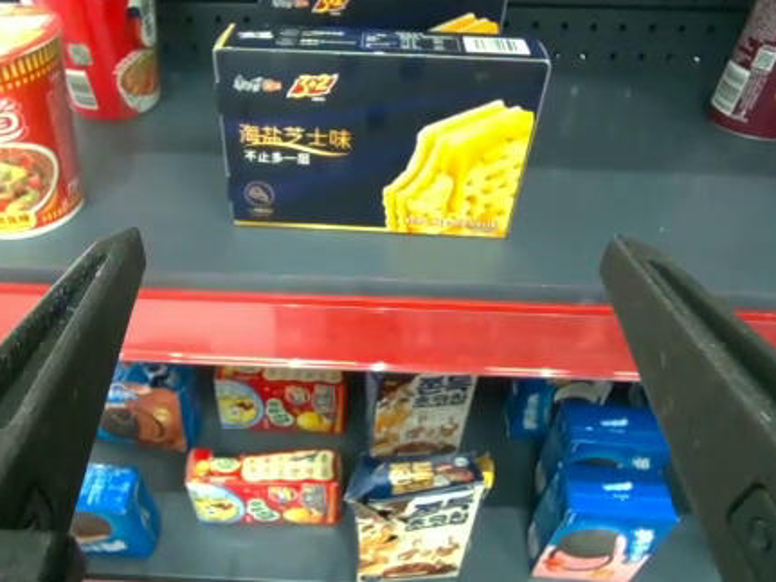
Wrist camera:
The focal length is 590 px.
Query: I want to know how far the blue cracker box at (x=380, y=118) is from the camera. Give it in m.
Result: The depth is 0.271m.
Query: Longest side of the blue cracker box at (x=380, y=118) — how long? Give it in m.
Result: I'd put the blue cracker box at (x=380, y=118) at 0.147m.
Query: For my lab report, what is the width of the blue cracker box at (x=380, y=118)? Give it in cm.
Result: About 9.5cm across.
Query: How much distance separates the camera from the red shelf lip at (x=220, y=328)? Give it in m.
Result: About 0.282m.
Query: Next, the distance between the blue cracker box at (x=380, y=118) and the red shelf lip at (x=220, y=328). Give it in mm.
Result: About 125mm.
